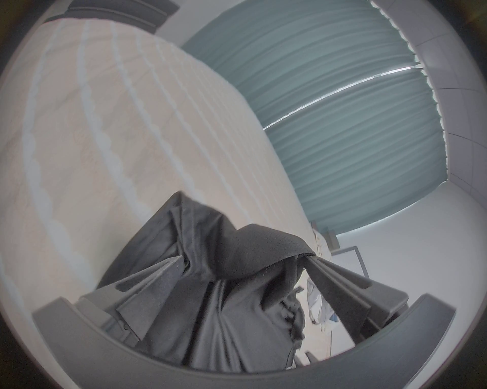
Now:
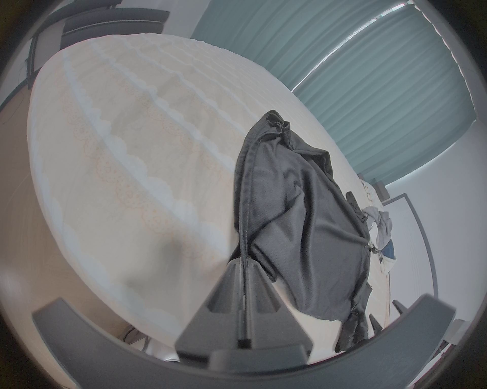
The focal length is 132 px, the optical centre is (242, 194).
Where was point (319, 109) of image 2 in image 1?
[288, 152]
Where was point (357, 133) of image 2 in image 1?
[319, 183]
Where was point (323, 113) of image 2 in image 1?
[292, 156]
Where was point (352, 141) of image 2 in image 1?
[312, 190]
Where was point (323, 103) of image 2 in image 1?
[294, 147]
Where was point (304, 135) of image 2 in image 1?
[253, 211]
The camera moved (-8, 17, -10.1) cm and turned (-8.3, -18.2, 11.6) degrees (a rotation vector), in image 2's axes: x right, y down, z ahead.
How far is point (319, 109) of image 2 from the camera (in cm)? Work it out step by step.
Same point in image 1: (288, 152)
Lens distortion: too large to triangulate
Estimated depth ~ 114.1 cm
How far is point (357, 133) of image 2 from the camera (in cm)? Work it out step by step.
Same point in image 1: (319, 183)
Lens distortion: too large to triangulate
Estimated depth ~ 108.8 cm
